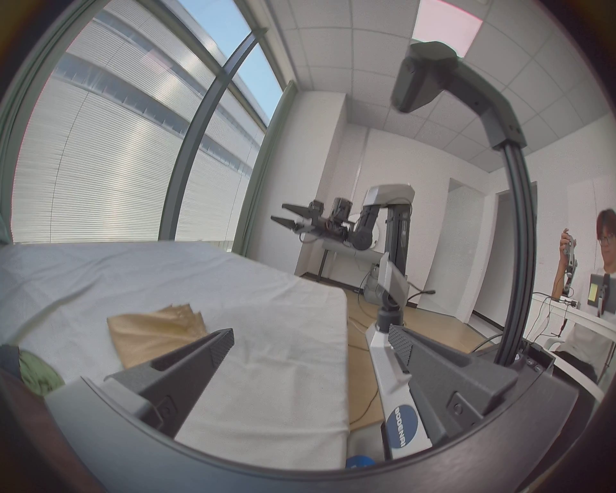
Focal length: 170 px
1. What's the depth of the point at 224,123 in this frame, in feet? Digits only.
4.5
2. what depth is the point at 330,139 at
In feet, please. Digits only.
6.7
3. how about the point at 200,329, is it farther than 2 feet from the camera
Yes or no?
No.
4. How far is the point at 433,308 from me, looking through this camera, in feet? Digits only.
8.7
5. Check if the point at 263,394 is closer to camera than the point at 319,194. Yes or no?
Yes.
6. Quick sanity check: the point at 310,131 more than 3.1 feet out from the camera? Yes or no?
Yes.
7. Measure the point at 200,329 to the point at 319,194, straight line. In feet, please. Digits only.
6.9
